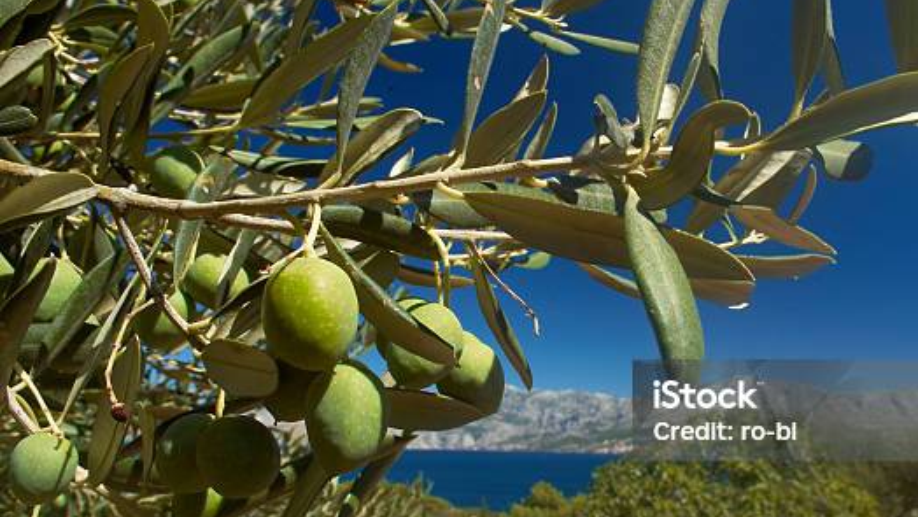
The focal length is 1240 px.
Q: The unripe olive at column 346, row 417 and the olive leaf at column 593, row 232: distance (cm)?
A: 6.2
Q: how far apart the spot at column 181, row 451 and the spot at column 21, row 305
Report lengths in cm.
A: 4.4
Q: Estimate depth: the olive leaf at column 593, row 232. Report lengths in cm.
A: 25.1
Q: Range to the unripe olive at column 346, row 417 (cm)?
A: 24.9
